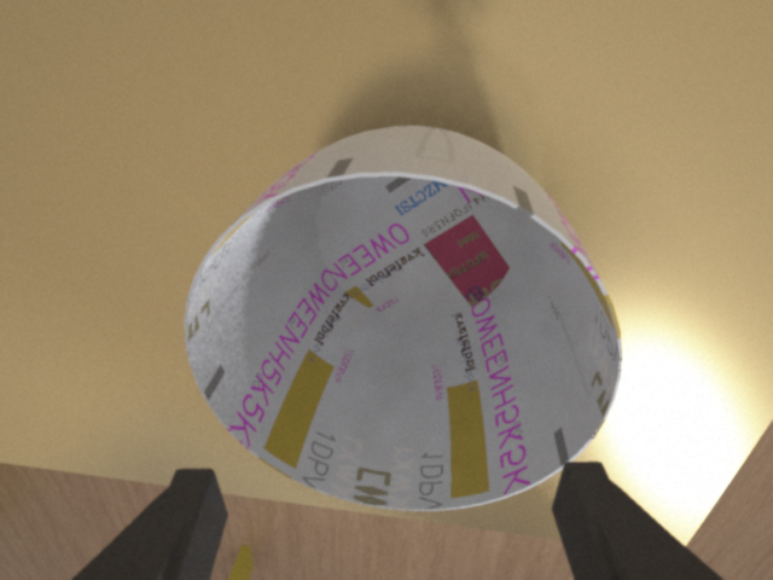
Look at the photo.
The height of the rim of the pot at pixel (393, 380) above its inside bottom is 0.116 m.
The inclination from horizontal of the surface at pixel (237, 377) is 89°.
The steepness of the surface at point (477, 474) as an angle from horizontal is 90°.
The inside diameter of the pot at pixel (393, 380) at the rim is 0.154 m.
